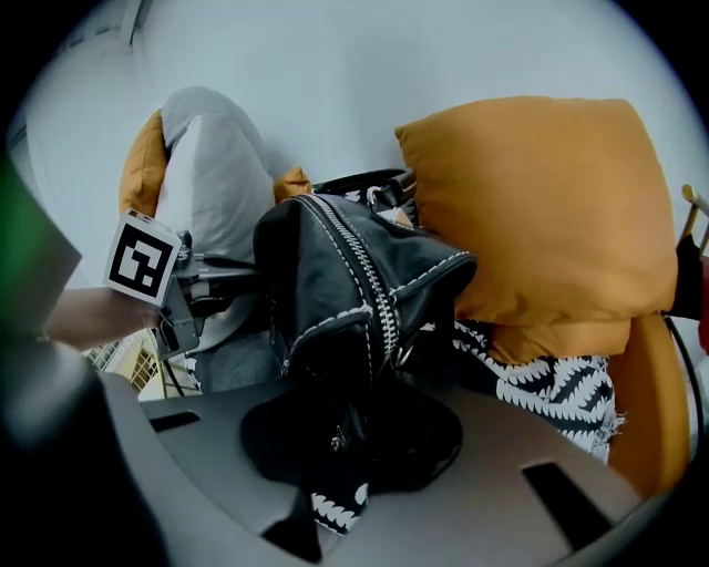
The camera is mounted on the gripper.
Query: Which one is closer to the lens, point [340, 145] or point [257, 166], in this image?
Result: point [257, 166]
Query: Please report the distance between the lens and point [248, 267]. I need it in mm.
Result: 198 mm
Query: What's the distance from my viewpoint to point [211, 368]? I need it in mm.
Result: 381 mm
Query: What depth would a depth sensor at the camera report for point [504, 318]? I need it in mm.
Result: 196 mm
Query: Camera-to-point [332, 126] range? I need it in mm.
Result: 329 mm
